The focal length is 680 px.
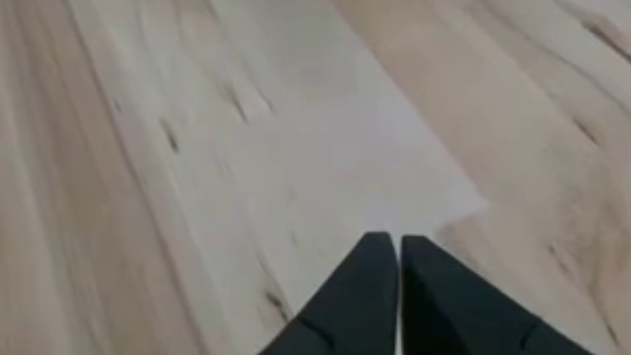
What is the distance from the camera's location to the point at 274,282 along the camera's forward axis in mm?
206

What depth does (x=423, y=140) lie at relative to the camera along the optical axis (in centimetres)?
23.2

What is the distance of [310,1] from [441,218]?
117 mm

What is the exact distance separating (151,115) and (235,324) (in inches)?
3.56

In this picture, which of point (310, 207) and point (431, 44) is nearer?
point (310, 207)

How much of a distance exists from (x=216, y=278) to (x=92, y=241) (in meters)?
0.04

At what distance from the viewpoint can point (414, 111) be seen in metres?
0.24

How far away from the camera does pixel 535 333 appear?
72 mm

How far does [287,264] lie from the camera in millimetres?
210

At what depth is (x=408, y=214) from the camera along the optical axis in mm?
216

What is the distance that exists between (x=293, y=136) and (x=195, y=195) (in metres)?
0.04

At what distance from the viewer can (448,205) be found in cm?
21.7

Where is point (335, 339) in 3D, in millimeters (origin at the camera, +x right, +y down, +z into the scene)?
(2, 17, 71)

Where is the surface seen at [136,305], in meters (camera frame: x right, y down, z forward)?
(-0.053, 0.038, 0.206)

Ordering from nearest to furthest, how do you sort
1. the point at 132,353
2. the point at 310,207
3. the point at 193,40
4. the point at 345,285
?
the point at 345,285
the point at 132,353
the point at 310,207
the point at 193,40

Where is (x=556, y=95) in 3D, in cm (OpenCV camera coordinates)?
(8.6, -2.9, 23.9)

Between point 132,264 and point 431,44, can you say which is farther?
point 431,44

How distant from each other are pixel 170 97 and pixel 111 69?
30 millimetres

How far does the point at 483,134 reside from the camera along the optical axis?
0.760 ft

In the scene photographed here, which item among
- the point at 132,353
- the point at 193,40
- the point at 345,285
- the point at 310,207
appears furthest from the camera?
the point at 193,40

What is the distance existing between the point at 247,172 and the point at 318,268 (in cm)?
4.5

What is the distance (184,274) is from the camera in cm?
21.1

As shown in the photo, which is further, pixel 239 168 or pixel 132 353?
pixel 239 168
